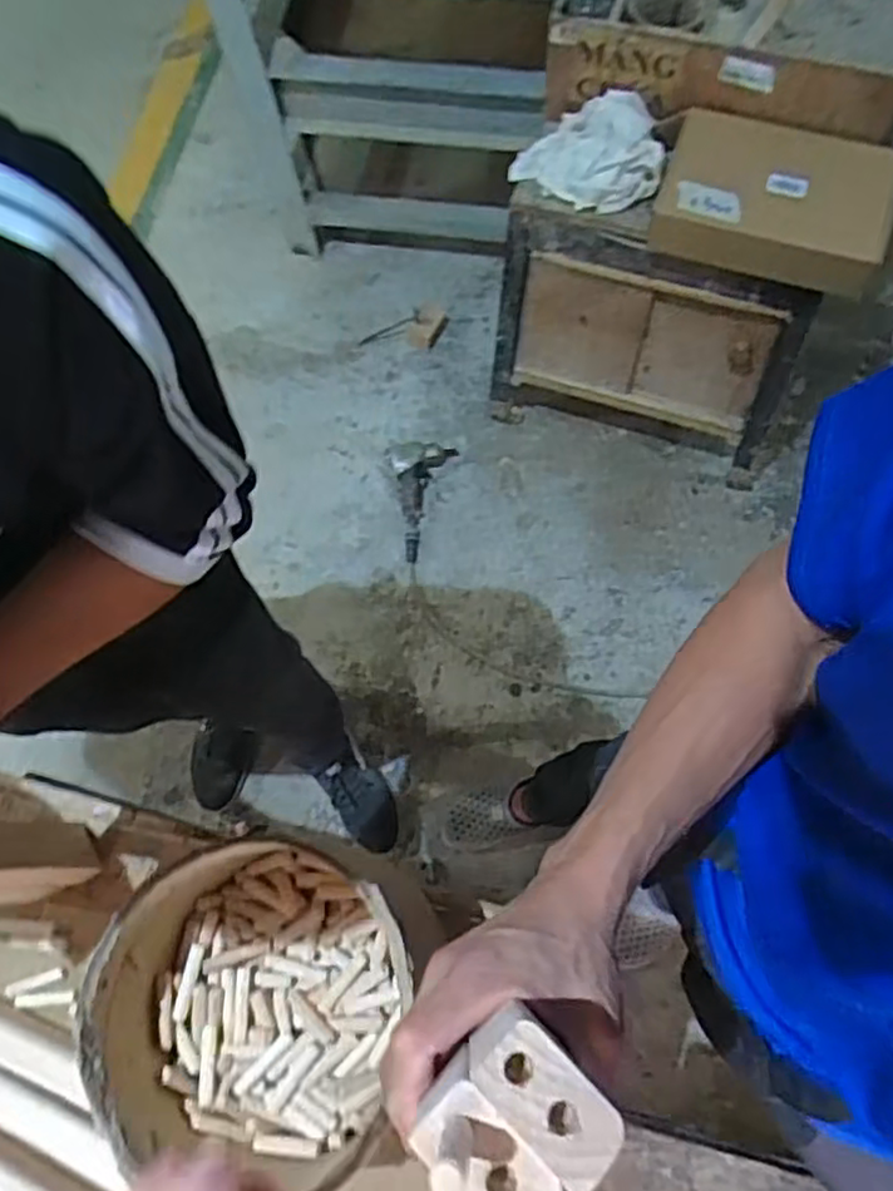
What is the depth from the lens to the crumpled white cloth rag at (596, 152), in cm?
118.0
